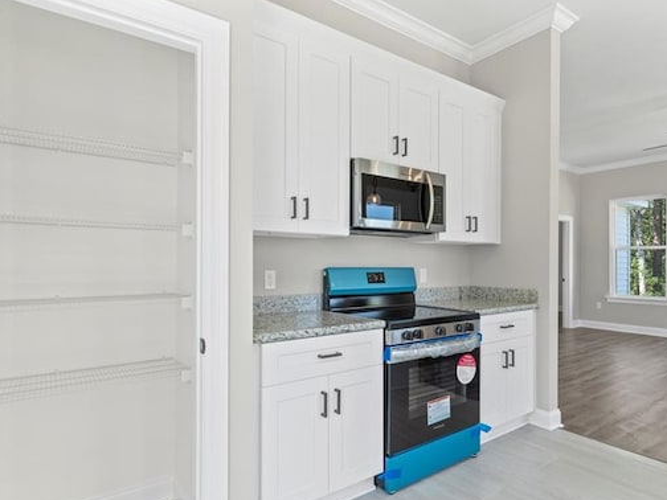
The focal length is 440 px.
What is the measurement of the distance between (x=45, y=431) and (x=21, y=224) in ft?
3.06

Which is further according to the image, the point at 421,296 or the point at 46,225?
the point at 421,296

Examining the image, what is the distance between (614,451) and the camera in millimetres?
2718

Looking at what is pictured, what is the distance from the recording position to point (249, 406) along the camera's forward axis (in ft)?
6.11

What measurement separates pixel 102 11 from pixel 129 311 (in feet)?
4.37

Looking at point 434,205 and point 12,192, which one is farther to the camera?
point 434,205

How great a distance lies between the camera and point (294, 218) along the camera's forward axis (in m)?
2.40

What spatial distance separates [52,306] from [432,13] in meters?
3.00

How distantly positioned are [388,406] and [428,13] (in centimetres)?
272

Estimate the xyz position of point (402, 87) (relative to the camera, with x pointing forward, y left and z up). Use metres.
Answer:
(2.86, -0.46, 1.07)

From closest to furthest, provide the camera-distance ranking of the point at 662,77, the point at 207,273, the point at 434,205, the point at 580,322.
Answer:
the point at 207,273 → the point at 434,205 → the point at 662,77 → the point at 580,322

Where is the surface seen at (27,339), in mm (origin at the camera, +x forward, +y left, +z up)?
(1987, 1330, -389)

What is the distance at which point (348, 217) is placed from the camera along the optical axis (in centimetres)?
260

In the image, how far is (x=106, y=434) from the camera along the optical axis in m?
2.18

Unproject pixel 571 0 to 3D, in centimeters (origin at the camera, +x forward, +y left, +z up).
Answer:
(292, -164, 172)

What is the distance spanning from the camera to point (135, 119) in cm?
225

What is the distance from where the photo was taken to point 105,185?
2.18 metres

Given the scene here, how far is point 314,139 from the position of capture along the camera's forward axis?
97.8 inches

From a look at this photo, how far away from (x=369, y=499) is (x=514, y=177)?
8.29 feet

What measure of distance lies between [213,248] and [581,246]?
7892 mm

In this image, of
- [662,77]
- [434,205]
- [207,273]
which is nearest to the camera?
[207,273]

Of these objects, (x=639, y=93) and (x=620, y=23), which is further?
(x=639, y=93)

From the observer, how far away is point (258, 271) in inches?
102
